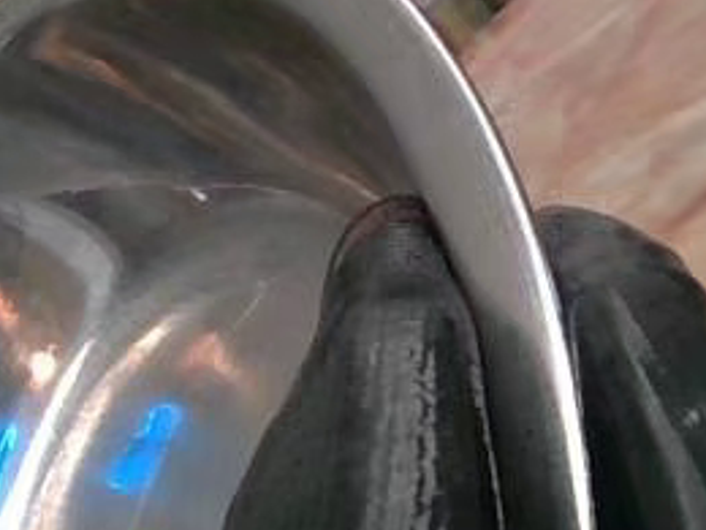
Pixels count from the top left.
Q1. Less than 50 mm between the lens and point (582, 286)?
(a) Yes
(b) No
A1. (b)

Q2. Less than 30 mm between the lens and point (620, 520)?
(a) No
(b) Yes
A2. (a)

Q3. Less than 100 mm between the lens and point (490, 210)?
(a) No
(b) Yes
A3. (b)

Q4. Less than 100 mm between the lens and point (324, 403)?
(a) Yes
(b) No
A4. (a)

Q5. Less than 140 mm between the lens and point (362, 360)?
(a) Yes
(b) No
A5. (a)

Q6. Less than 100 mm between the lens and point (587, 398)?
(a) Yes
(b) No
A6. (a)

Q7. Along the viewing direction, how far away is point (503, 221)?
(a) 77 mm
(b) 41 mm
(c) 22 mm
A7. (a)

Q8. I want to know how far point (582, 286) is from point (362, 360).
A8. 17 mm

